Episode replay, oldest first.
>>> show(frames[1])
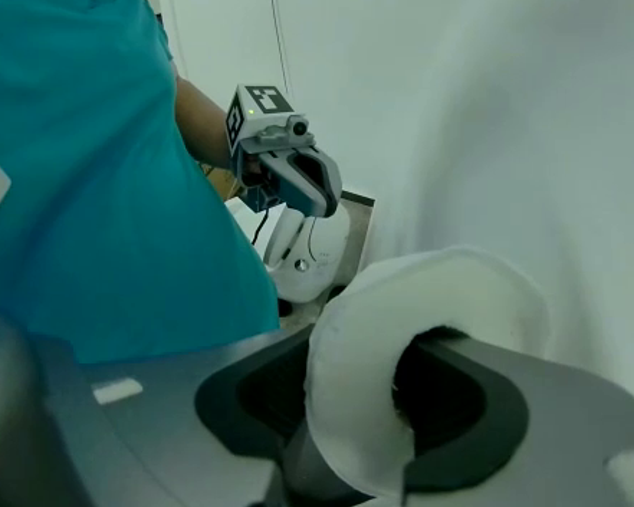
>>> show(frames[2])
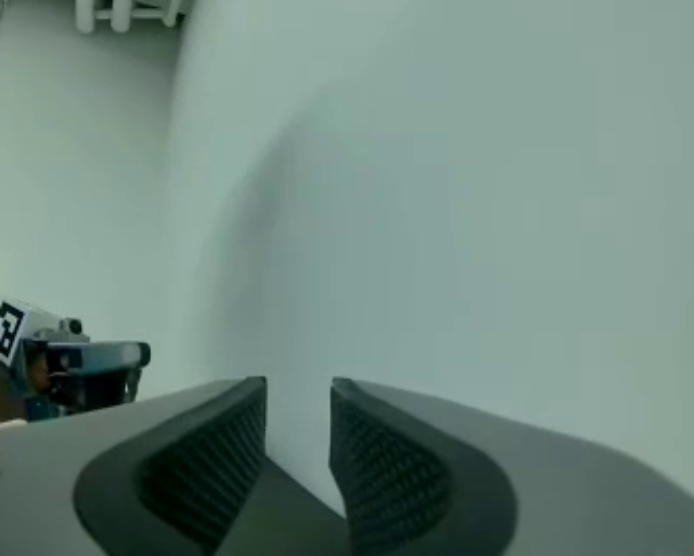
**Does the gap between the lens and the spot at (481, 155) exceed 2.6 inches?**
yes

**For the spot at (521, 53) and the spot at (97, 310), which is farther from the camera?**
the spot at (97, 310)

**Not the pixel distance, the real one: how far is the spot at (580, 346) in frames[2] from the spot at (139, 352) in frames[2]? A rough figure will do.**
14 inches

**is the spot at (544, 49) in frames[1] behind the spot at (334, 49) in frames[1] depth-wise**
no

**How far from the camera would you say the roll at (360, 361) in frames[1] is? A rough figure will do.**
3 inches

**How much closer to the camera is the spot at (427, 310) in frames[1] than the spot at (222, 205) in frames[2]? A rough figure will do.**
14 inches

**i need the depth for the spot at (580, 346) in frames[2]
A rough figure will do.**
4 inches

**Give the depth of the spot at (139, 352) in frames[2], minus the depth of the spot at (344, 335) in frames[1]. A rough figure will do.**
8 inches

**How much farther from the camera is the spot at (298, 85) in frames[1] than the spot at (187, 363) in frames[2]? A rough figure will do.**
11 inches

